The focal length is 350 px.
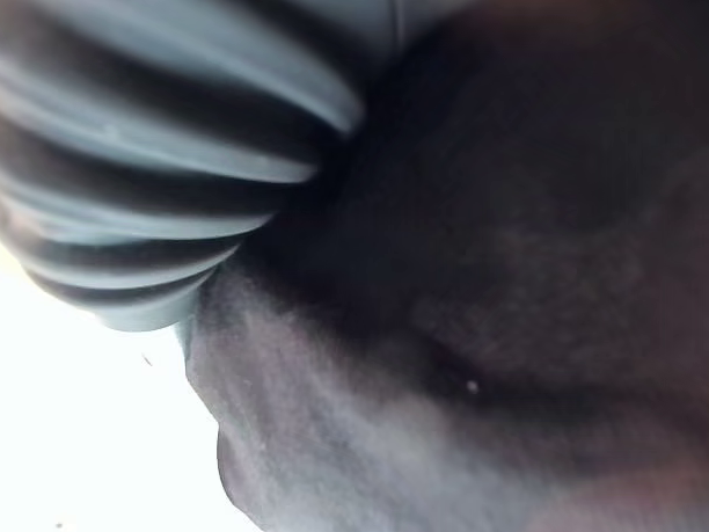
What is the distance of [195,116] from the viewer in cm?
4.3

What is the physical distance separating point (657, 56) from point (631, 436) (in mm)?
47

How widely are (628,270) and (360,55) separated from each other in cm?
4.6

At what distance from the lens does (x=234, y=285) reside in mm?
71

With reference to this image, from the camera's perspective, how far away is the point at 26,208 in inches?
1.99

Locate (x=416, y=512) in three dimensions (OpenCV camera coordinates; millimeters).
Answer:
(10, 39, 54)

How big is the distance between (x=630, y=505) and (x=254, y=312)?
0.202 feet

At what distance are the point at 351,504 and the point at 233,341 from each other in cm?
4.1

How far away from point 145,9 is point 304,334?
4.8cm

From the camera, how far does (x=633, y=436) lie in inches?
1.56

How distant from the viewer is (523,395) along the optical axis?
0.046m

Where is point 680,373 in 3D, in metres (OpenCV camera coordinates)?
(0.036, 0.012, 0.038)

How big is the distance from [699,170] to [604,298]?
1.8 centimetres

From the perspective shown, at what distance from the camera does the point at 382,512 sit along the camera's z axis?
0.060 metres

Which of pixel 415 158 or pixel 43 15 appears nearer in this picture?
pixel 43 15

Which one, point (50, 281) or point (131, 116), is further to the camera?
point (50, 281)

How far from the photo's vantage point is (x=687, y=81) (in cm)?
4.4

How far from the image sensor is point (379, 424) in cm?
5.4

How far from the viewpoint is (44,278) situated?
0.063m

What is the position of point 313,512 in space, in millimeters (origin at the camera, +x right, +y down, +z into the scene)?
(-9, 55, 76)
